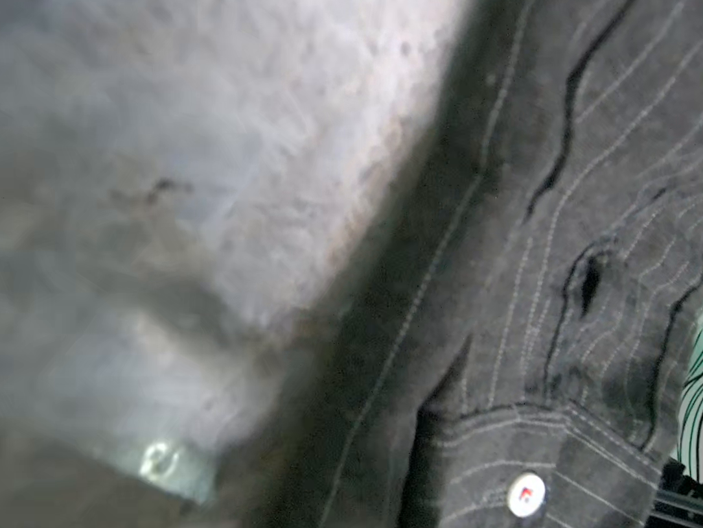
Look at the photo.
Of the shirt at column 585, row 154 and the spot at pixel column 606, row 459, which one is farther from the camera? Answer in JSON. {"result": "spot at pixel column 606, row 459"}
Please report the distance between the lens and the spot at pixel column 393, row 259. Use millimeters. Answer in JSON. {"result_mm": 64}
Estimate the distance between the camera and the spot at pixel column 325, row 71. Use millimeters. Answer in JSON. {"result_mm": 49}
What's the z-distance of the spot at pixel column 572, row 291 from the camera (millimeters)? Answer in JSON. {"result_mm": 97}
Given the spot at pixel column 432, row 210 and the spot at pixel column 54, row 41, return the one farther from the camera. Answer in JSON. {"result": "spot at pixel column 432, row 210"}
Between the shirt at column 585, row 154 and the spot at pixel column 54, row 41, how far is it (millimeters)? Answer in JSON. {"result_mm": 71}
